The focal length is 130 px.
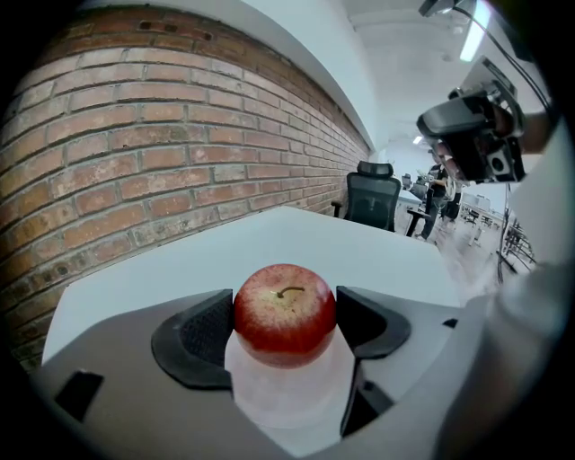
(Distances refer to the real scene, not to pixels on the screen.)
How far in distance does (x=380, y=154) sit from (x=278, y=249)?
3152 millimetres

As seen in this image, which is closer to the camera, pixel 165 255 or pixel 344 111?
pixel 165 255

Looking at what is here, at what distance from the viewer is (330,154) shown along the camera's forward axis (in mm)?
873

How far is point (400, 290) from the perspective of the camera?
171 mm

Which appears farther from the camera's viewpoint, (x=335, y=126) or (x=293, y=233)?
(x=335, y=126)

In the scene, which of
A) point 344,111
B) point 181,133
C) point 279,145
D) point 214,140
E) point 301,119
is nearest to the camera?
point 181,133

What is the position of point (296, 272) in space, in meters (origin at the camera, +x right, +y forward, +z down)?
(0.006, 0.084, 0.028)

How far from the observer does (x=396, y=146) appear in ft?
9.13

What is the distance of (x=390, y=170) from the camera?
1002mm

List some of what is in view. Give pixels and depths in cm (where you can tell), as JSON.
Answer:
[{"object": "brick wall", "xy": [134, 152]}, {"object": "apple", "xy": [285, 309], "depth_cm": 6.5}, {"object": "plate", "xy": [287, 396]}]

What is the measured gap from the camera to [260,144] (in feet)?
1.41

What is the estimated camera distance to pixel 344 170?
46.97 inches

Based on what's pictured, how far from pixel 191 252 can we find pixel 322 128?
2.969 feet

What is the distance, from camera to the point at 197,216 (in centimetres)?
33.3

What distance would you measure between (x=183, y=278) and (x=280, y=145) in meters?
0.55

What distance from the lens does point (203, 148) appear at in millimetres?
294

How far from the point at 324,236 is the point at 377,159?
2900mm

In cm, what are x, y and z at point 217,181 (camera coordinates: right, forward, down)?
(-20.0, 35.4, -13.6)
